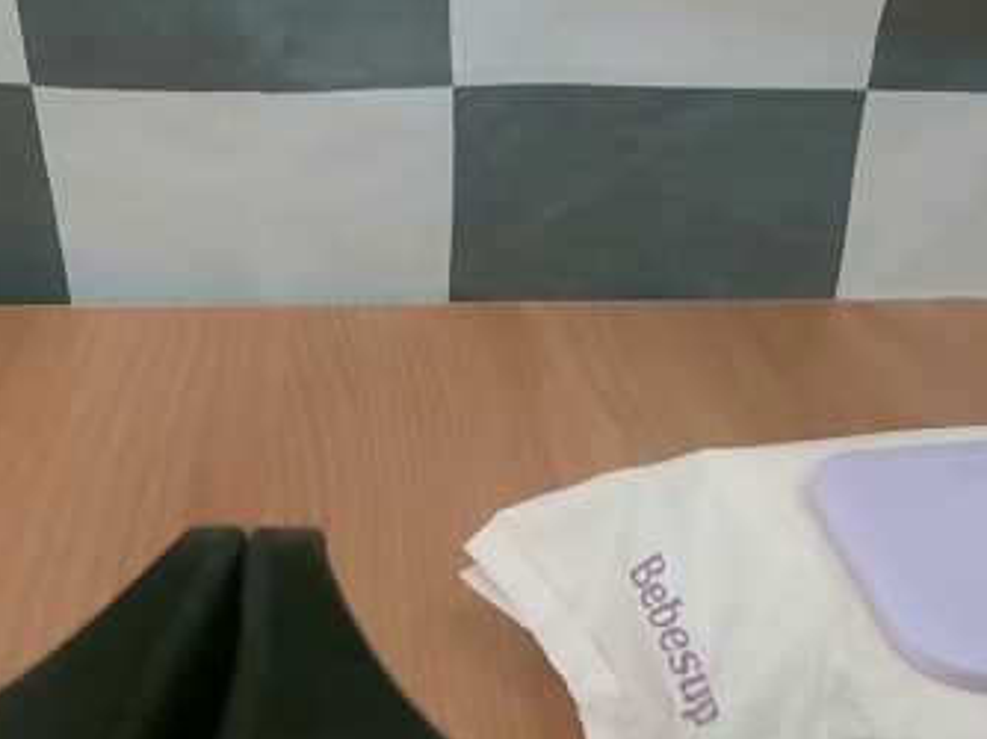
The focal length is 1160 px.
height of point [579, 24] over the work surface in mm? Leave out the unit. 110
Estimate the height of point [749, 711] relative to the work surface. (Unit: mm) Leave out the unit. 59
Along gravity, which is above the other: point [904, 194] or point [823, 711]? point [823, 711]
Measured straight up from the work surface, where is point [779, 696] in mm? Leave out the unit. 64
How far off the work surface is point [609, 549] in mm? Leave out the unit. 51
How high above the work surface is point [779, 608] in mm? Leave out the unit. 67
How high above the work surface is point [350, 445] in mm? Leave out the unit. 0
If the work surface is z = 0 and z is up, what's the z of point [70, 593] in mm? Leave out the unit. 0
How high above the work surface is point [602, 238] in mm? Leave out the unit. 25
